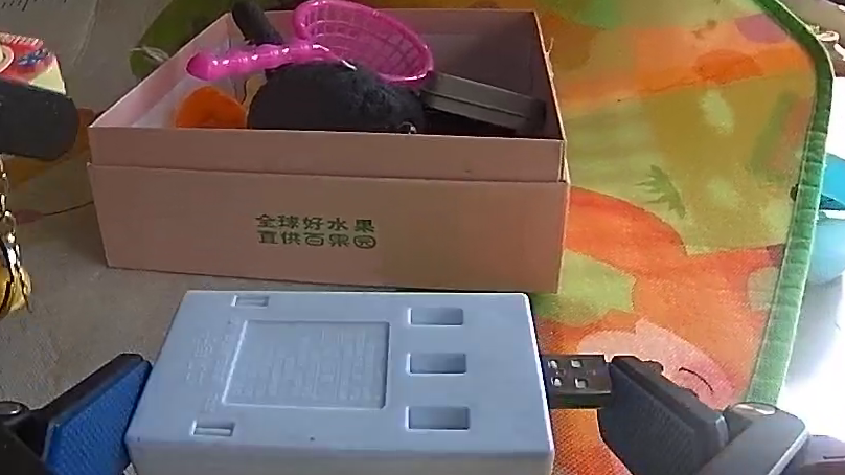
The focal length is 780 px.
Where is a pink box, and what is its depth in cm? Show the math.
Pixel: (417, 211)
Edge pixels: (91, 150), (564, 150)
Size in pixels = 564 - 91 = 473 px
Physical size: about 19.4 cm
Distance = focal length * physical size / size in pixels = 780 * 19.4 / 473 = 32.0 cm
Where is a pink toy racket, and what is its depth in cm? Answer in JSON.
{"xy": [354, 22], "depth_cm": 44.5}
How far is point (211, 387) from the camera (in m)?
0.126
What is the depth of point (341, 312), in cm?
14.3
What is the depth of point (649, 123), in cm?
44.2
